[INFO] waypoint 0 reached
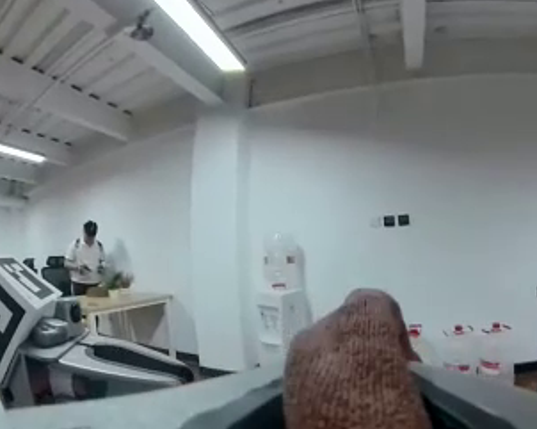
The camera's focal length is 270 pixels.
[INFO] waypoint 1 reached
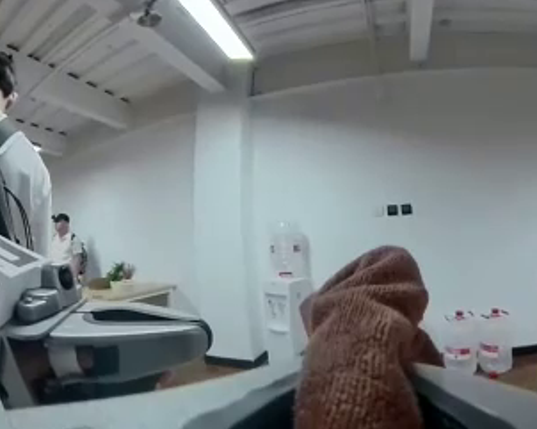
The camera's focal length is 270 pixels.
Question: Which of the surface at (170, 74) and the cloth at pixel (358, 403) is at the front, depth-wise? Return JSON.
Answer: {"result": "cloth at pixel (358, 403)"}

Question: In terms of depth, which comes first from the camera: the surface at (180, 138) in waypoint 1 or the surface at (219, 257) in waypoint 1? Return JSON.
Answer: {"result": "surface at (219, 257) in waypoint 1"}

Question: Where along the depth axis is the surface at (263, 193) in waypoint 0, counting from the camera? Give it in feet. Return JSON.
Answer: {"result_ft": 7.8}

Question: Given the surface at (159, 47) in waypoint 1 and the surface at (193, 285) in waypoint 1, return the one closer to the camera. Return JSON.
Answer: {"result": "surface at (159, 47) in waypoint 1"}

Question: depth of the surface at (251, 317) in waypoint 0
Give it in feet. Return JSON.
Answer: {"result_ft": 7.4}

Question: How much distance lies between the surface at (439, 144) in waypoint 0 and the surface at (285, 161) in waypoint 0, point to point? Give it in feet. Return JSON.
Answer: {"result_ft": 4.2}

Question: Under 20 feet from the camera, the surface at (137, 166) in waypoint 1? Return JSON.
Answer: {"result": true}

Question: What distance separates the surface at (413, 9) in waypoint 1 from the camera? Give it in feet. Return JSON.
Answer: {"result_ft": 4.5}

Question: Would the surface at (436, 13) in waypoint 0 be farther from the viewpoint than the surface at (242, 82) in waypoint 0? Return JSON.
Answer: {"result": false}

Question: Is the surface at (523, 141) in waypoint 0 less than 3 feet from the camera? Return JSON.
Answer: {"result": false}

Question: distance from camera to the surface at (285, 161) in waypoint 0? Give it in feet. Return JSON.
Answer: {"result_ft": 7.6}

